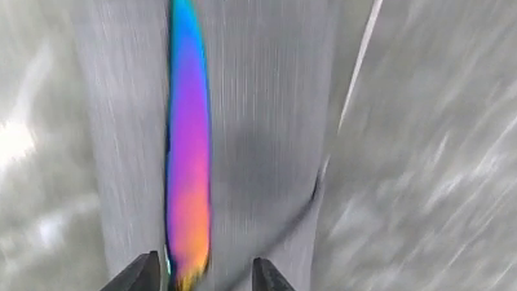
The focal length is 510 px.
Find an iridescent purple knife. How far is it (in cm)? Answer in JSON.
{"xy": [189, 150], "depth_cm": 20.3}
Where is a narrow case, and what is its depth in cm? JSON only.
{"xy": [265, 113], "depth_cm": 20.4}
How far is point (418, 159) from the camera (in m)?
0.233
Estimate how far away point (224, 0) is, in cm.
18.7
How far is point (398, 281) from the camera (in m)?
0.262
